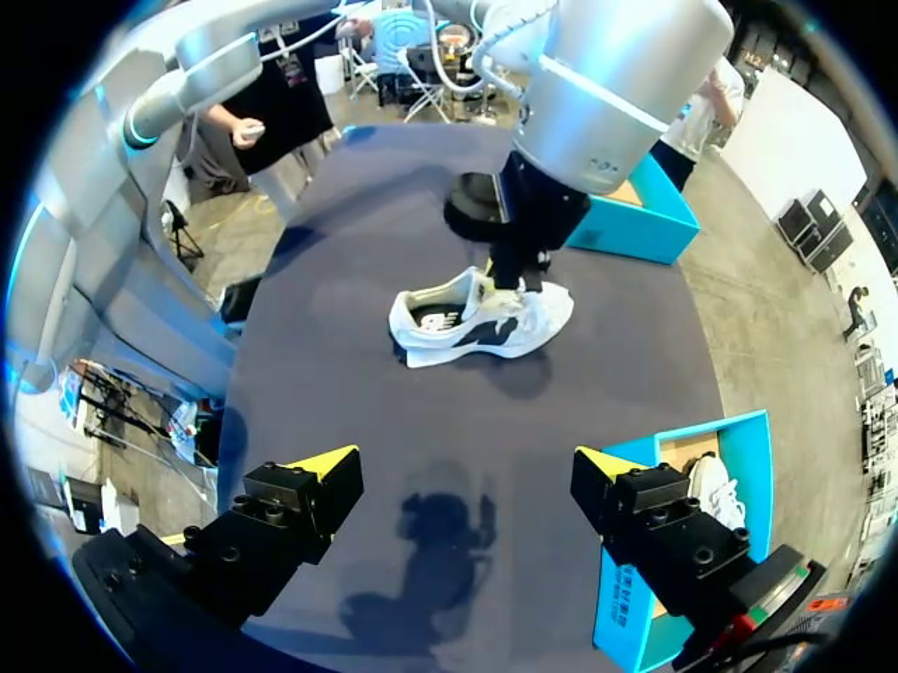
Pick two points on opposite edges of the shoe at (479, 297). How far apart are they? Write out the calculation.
Physical size ~ 12.5 cm
Edge pixels: (476, 268), (485, 351)
Size in the image = sqrt((485 - 476)**2 + (351 - 268)**2) = 83 px
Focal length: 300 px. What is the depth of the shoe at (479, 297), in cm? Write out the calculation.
Distance from the camera = focal length * physical size / size in the image = 300 * 12.5 / 83 = 45.2 cm
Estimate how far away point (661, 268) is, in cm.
58.5
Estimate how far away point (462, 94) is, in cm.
249.4
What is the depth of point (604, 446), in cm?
41.5
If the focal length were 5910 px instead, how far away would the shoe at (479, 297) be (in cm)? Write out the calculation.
Distance from the camera = focal length * physical size / size in the image = 5910 * 12.5 / 83 = 890.1 cm
